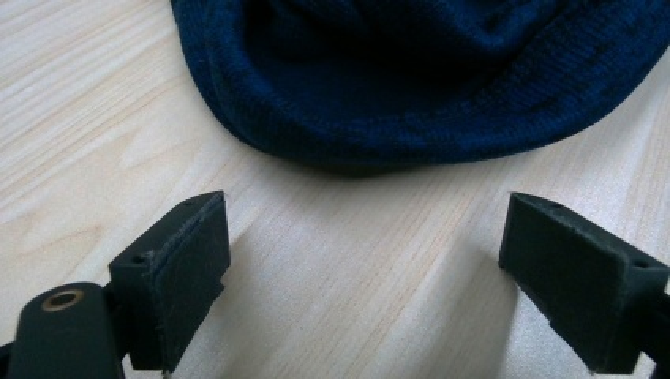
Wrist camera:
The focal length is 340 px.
Input: depth from camera for pixel [391, 160]
Give it in inches. No need to be exact. Return JSON.
Output: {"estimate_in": 4}
Input: Depth of pixel [158, 51] from the viewer in inches? No need to be exact. Return JSON.
Output: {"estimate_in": 6}
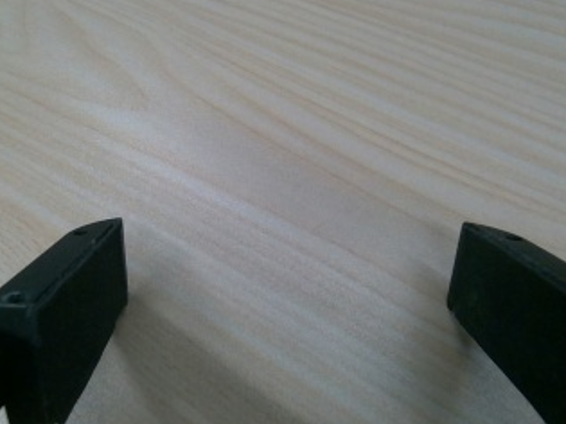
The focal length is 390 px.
Input: depth from camera for pixel [466, 135]
Give it in inches. No need to be exact. Return JSON.
Output: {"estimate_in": 5}
Input: Depth of pixel [119, 180] from the viewer in inches? No need to be exact. Return JSON.
Output: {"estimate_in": 5}
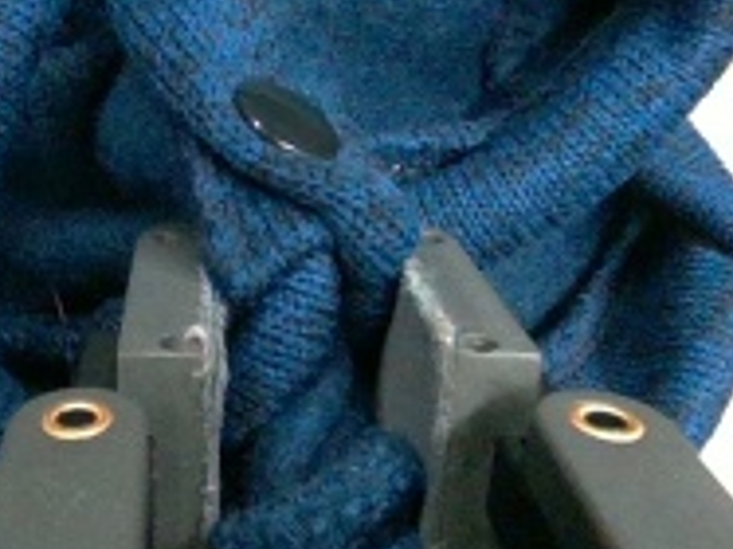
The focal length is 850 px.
Input: depth from camera for pixel [719, 452]
Give it in inches. No need to be exact. Return JSON.
Output: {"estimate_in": 14}
Input: Depth of pixel [648, 9] from the viewer in inches? No need to be exact. Return JSON.
Output: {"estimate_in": 4}
